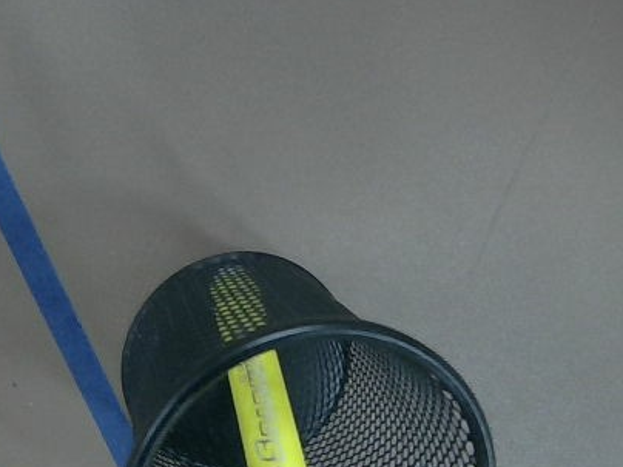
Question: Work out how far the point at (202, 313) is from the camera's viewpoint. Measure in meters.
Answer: It's roughly 0.205 meters from the lens.

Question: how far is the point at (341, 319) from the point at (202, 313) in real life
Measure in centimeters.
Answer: Just about 4.4 centimeters.

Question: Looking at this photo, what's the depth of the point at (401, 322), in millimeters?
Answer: About 271 millimeters from the camera.

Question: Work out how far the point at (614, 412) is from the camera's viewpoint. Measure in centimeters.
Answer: About 30.5 centimeters from the camera.

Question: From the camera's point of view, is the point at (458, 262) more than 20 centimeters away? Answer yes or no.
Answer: Yes

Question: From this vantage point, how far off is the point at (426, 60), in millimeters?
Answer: Approximately 256 millimeters.

